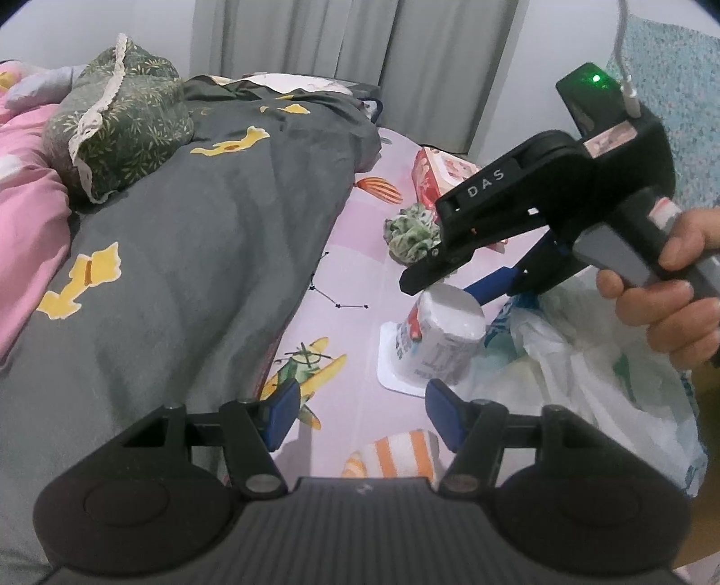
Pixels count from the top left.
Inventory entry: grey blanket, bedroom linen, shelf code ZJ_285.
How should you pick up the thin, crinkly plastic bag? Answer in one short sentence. Pinch a gathered fold gently and lift slowly so it doesn't tear.
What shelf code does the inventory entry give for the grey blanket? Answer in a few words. Shelf code ZJ_285
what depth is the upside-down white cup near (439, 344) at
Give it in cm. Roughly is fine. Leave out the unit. 20
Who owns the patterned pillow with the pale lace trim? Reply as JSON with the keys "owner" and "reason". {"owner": null, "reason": "I can't tell who owns it from a photo."}
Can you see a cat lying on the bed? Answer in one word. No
